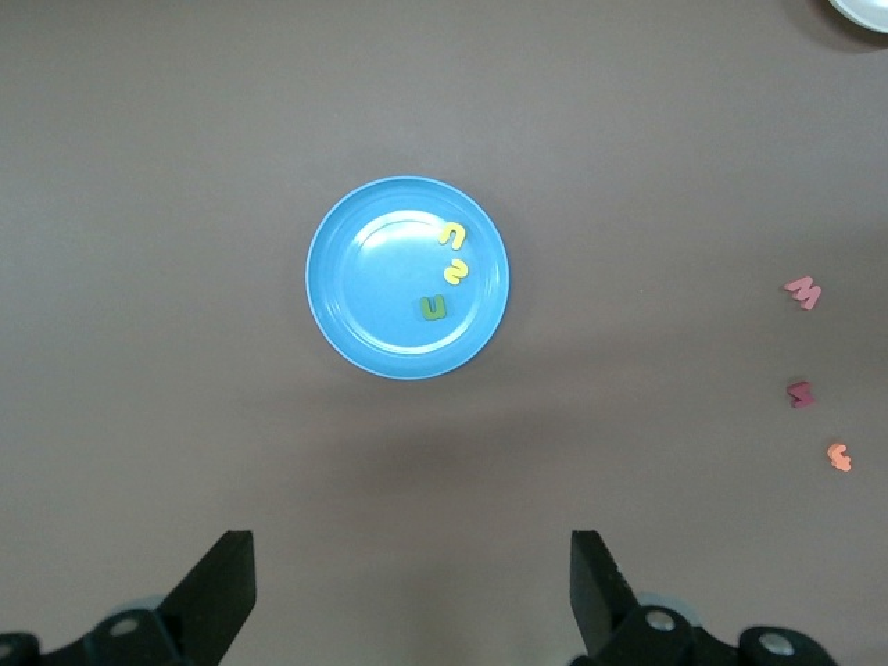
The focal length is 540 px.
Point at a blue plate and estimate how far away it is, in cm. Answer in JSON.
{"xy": [408, 264], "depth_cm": 53.9}
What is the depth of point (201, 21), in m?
0.507
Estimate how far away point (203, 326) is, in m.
0.552
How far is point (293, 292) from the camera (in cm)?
54.8
